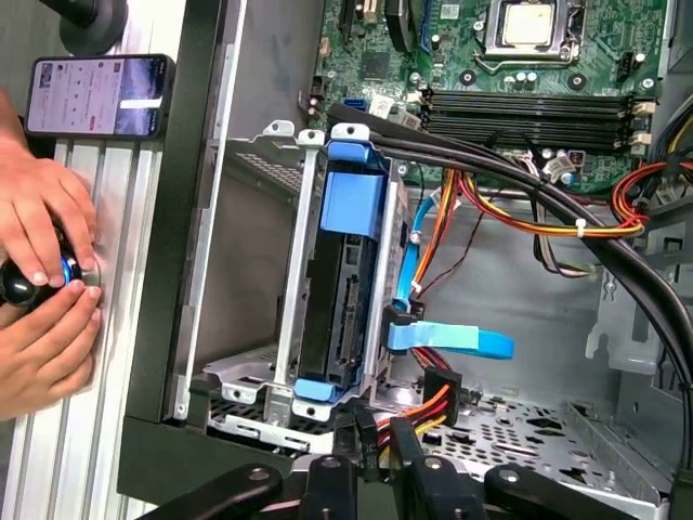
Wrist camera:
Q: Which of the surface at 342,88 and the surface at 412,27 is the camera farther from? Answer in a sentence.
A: Of the surface at 342,88 and the surface at 412,27, the more distant from the viewpoint is the surface at 342,88.
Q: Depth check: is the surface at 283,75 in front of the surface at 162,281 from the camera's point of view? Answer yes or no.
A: no
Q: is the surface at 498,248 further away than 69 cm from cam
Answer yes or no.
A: no
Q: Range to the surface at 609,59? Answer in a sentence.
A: Relative to the camera, the surface at 609,59 sits at a depth of 29.6 cm.
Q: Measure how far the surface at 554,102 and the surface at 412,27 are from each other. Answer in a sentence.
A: Measured point to point, the surface at 554,102 and the surface at 412,27 are 11.3 cm apart.
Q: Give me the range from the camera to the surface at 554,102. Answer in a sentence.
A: The distance between the lens and the surface at 554,102 is 29.7 cm.
